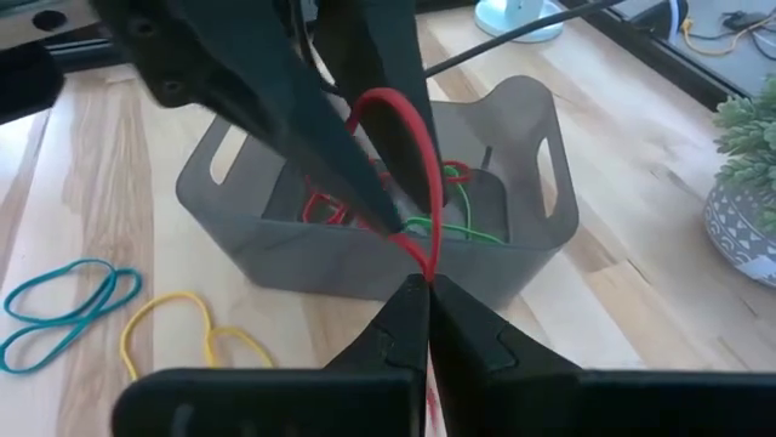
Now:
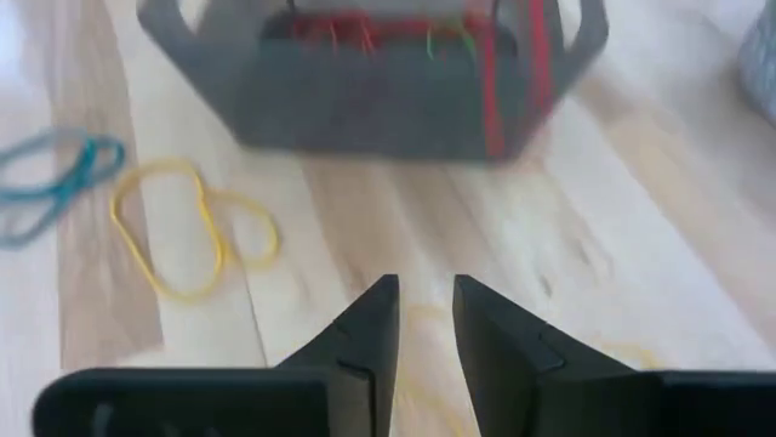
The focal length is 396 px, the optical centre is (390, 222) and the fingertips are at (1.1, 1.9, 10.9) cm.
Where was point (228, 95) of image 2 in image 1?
[243, 249]
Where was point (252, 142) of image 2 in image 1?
[261, 280]
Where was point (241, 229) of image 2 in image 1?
[240, 359]
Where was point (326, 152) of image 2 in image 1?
[327, 291]
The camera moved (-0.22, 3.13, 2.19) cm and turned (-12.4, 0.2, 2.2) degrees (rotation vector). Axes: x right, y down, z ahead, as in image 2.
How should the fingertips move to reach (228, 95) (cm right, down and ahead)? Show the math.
In image 1: (243, 249)
Lens distortion: small
Without the rotation = (243, 249) rotated by (12.4, -0.2, -2.2) degrees = (240, 169)
Disparity in y = 169 - 95 = 74 px
Pixels from centre = 169 - 222 = -53 px
Depth = (focal length × move down - pixels from centre × move ahead) / disparity = (396 × 3.13 - (-53) × 2.19) / 74 = (1239.48 - (-116.07)) / 74 = 1355.55 / 74 = 18.3 cm
Right of the camera = (x - centre x) × depth / focal length = (228 - 390) × 18.3 / 396 = -7.5 cm
Down from the camera = (y - centre y) × depth / focal length = (95 - 222) × 18.3 / 396 = -5.9 cm
From the fingertips = (right, down, depth) - fingertips = (-7.5, -5.9, 18.3) - (1.1, 1.9, 10.9) = (-8.6, -7.8, 7.4) cm
Between the fingers? no
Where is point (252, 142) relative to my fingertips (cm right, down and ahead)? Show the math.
In image 1: (261, 280)
Lens distortion: small
Without the rotation = (261, 280) rotated by (12.4, -0.2, -2.2) degrees = (261, 199)
Disparity in y = 199 - 142 = 57 px
Pixels from centre = 199 - 222 = -23 px
Depth = (focal length × move down - pixels from centre × move ahead) / disparity = (396 × 3.13 - (-23) × 2.19) / 57 = (1239.48 - (-50.37)) / 57 = 1289.85 / 57 = 22.6 cm
Right of the camera = (x - centre x) × depth / focal length = (252 - 390) × 22.6 / 396 = -7.9 cm
Down from the camera = (y - centre y) × depth / focal length = (142 - 222) × 22.6 / 396 = -4.6 cm
From the fingertips = (right, down, depth) - fingertips = (-7.9, -4.6, 22.6) - (1.1, 1.9, 10.9) = (-9.0, -6.5, 11.7) cm
Between the fingers? no
